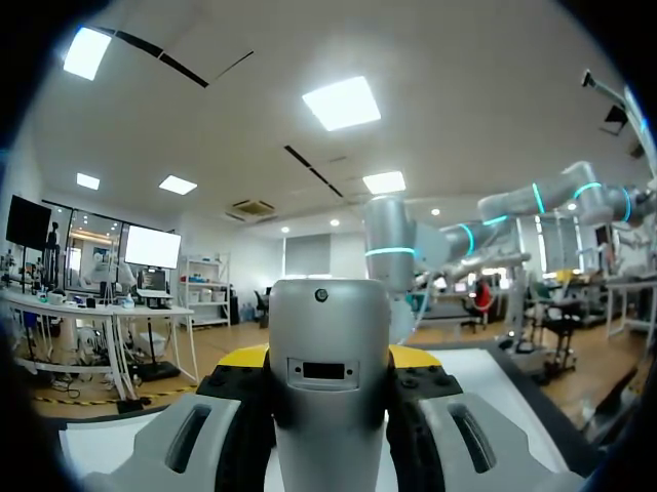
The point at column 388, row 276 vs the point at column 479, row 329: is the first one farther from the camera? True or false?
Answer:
False
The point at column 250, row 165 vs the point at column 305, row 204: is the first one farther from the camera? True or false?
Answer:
False
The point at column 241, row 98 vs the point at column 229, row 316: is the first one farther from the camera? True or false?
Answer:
False
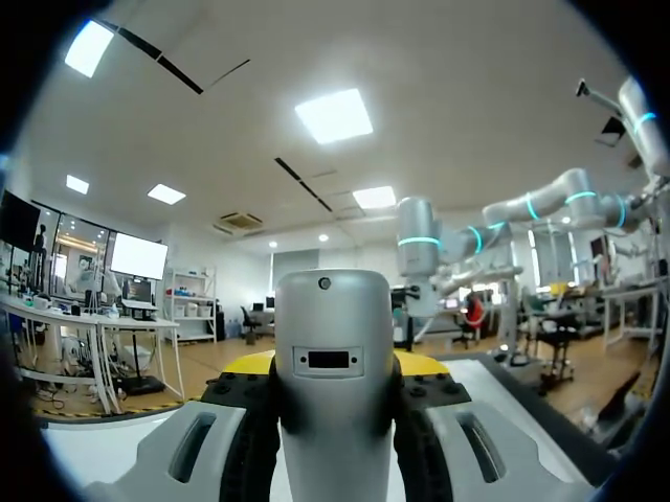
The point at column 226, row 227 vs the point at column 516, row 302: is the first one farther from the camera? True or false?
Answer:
True
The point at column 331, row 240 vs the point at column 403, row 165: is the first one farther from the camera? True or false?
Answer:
True
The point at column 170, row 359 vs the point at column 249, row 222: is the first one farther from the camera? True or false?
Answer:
False
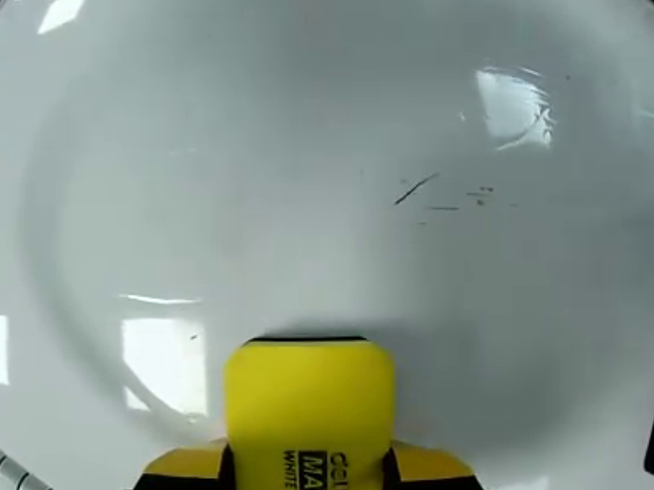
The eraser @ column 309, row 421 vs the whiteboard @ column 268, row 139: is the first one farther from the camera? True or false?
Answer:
False
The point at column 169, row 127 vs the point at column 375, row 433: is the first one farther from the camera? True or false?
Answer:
True
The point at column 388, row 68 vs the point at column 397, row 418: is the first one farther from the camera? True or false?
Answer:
True
